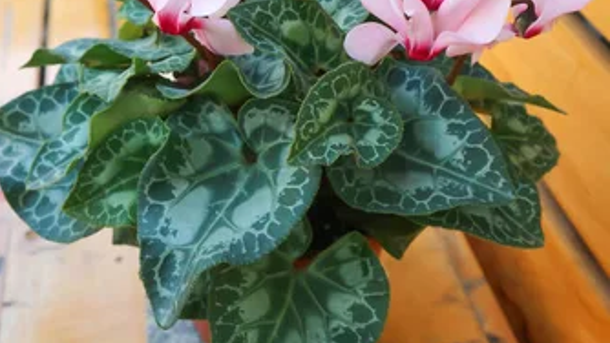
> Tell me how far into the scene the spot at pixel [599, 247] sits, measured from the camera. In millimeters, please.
717
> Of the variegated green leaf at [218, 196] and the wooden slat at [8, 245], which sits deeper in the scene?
wooden slat
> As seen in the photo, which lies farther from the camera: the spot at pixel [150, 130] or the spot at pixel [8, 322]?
spot at pixel [8, 322]
